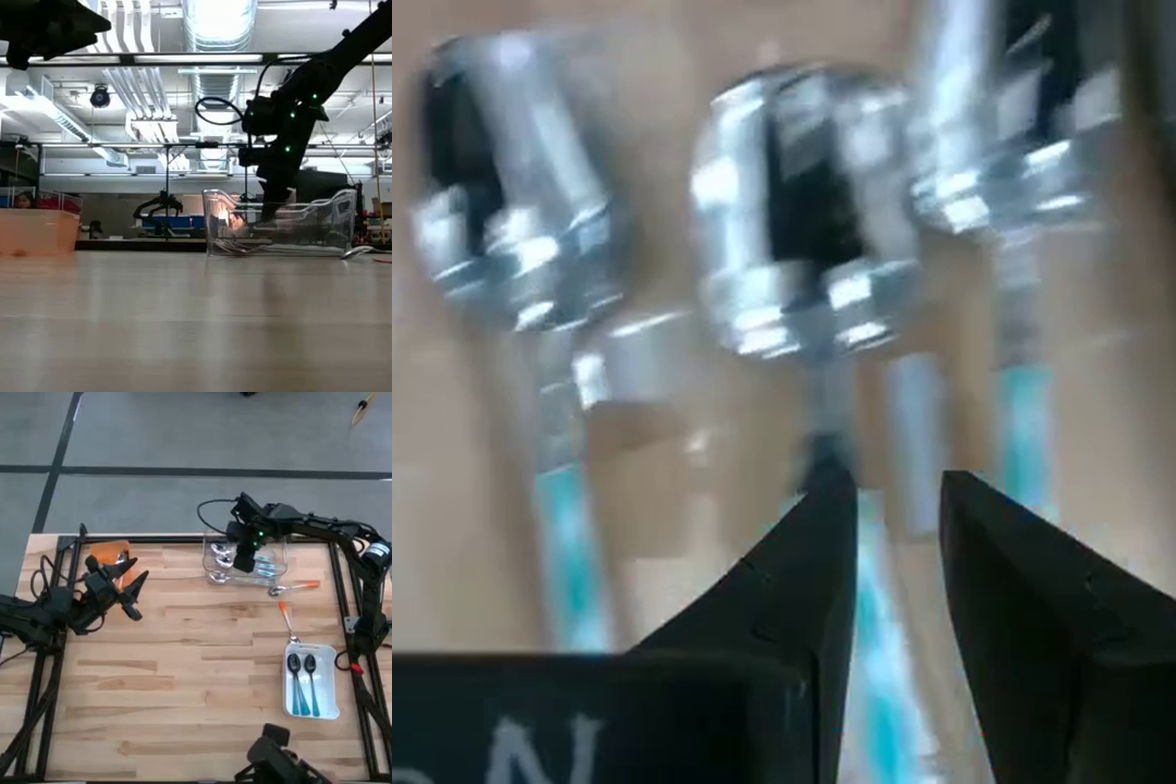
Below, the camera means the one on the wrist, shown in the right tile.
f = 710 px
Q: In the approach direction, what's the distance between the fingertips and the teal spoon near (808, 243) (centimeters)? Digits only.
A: 4.2
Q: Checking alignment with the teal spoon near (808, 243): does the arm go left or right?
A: left
